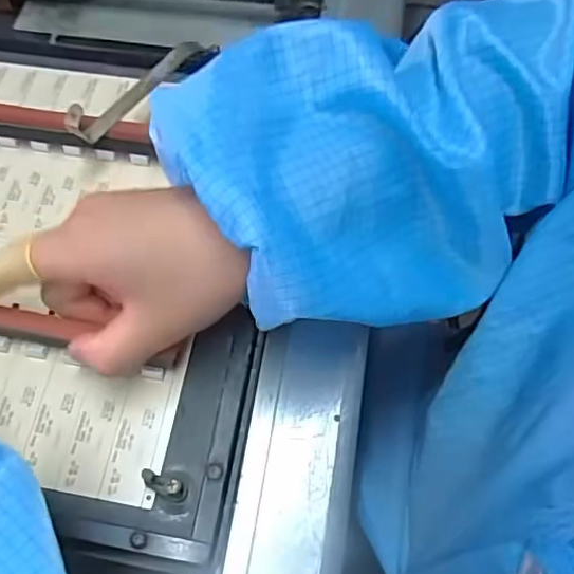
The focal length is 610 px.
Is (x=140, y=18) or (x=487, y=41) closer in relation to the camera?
(x=487, y=41)

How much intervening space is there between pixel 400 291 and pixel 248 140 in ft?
0.32

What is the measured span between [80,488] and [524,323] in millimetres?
229

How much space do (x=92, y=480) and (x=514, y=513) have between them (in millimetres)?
191

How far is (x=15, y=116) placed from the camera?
0.35 meters

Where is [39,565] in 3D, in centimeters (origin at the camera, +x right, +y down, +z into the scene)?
(-7.5, 8.4, 16.7)

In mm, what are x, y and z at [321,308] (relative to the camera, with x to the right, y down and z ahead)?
(13, 10, 248)

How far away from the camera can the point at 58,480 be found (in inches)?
10.32

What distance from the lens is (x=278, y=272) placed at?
23.4 cm

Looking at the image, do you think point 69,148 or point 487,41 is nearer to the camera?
point 487,41

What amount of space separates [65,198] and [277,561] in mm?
232

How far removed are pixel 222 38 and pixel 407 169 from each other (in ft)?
1.22

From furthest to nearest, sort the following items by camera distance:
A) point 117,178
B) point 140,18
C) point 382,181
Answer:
point 140,18 > point 117,178 > point 382,181

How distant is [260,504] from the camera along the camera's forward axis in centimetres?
25.8

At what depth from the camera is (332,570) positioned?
0.24 meters

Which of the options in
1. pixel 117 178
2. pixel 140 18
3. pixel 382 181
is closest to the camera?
pixel 382 181

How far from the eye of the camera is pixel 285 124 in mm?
277

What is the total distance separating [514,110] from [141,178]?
0.20 metres

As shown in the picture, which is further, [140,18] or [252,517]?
[140,18]

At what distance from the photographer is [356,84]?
27.7cm

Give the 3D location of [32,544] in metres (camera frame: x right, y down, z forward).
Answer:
(-0.079, 0.079, 0.172)

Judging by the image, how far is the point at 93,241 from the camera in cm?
24.7

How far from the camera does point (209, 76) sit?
262mm
